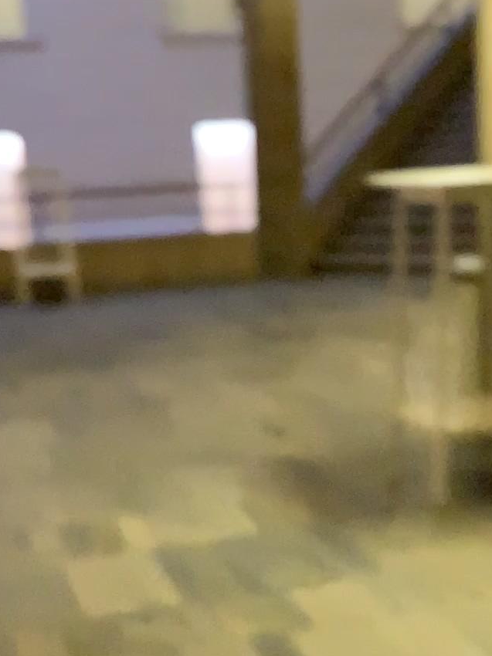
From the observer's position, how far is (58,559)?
420 centimetres

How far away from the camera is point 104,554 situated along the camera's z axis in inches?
167

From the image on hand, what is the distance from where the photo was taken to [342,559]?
4.05 m

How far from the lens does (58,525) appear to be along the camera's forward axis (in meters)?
4.58

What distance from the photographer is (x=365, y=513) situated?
452cm

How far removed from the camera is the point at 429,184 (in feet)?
14.8
